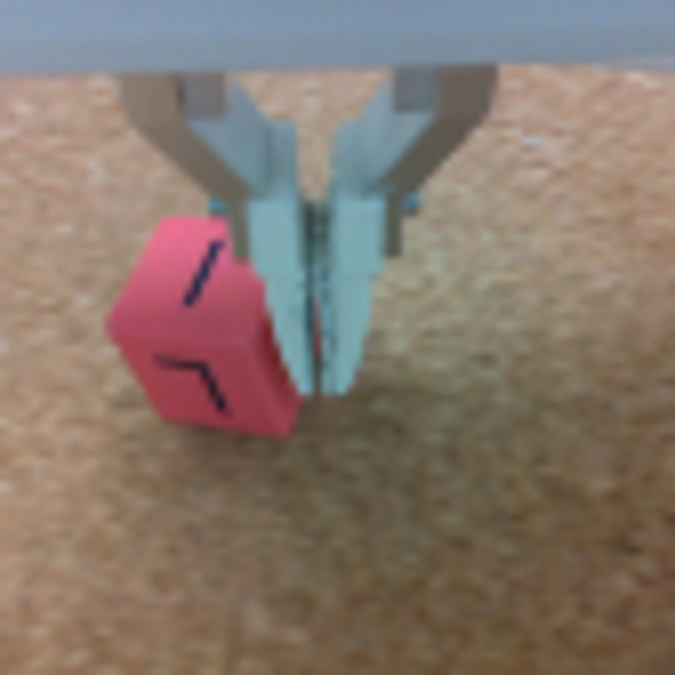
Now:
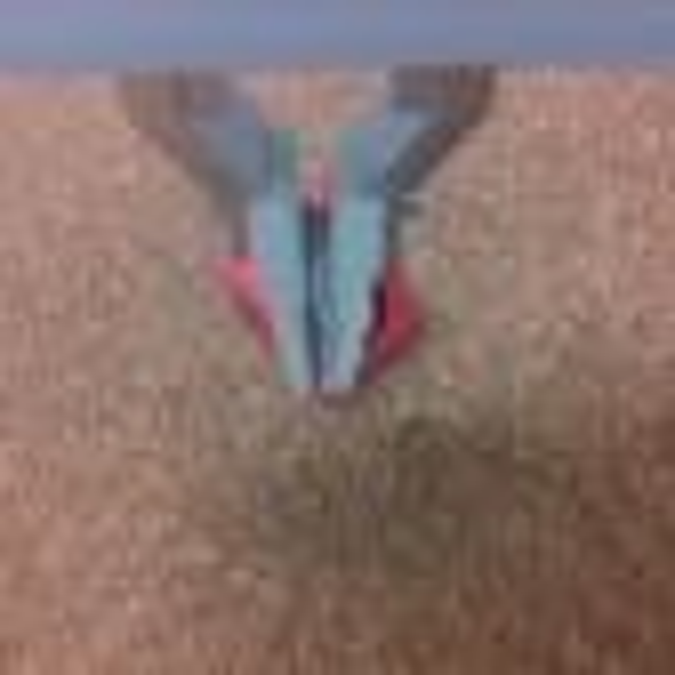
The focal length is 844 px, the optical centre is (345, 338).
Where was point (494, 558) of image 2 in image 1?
[183, 530]
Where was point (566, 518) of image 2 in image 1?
[260, 485]
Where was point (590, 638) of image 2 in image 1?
[266, 603]
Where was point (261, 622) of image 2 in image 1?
out of view
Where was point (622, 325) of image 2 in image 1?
hidden
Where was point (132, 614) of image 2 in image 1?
out of view
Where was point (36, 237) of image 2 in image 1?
out of view
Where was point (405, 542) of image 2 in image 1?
[96, 519]
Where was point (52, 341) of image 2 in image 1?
out of view
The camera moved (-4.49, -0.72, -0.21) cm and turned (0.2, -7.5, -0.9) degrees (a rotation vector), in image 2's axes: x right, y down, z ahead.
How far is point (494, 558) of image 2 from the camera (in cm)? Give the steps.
Same point in image 1: (183, 530)
Lens distortion: small
Corrected for the turn = (183, 530) rotated by (-0.2, 7.5, 0.9) degrees = (292, 528)
Shift in x = 292 - 494 = -202 px
Pixels from centre = 292 - 345 = -53 px
Depth = (focal length · move right - pixels from centre · move ahead) / shift = (844 · (-4.49) - (-53) · (-0.21)) / (-202) = (-3789.56 - 11.13) / (-202) = -3800.69 / (-202) = 18.8 cm
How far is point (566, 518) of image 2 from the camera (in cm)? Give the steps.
Same point in image 1: (260, 485)
Lens distortion: small
Corrected for the turn = (260, 485) rotated by (-0.2, 7.5, 0.9) degrees = (368, 487)
Shift in x = 368 - 566 = -198 px
Pixels from centre = 368 - 345 = 23 px
Depth = (focal length · move right - pixels from centre · move ahead) / shift = (844 · (-4.49) - 23 · (-0.21)) / (-198) = (-3789.56 - (-4.83)) / (-198) = -3784.73 / (-198) = 19.1 cm
